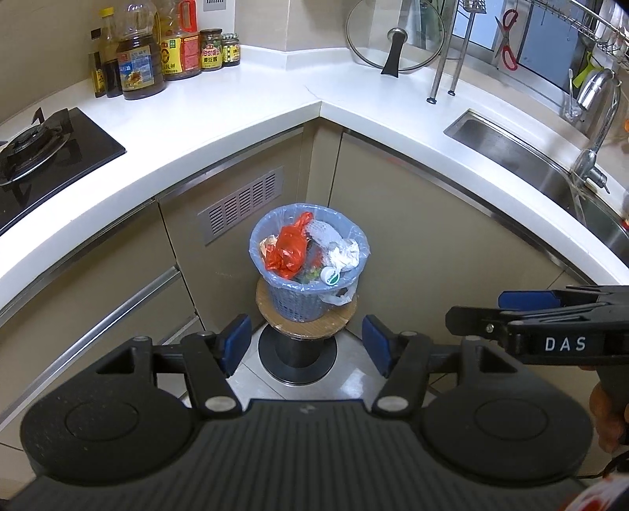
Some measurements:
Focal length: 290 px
> how far away is the green label at x=329, y=275 from the camera in this shot
Roughly is fine.
530 mm
> The white L-shaped countertop at x=219, y=118 is how far from the camera? Roughly is fine.
473 mm
> What's the z-distance of the blue-grey trash basket at x=299, y=303 from the camera? Roughly is fine.
622 mm
> Distance of the steel sink at x=530, y=164 from the lens? Roughly is fine.
674 mm
> What's the distance to the round wooden stool at x=306, y=328 from the camera position? Roughly is fine.
701 mm
> Can you tell how far the red plastic bag at x=288, y=249 is from the camera? Roughly is fine.
564 mm
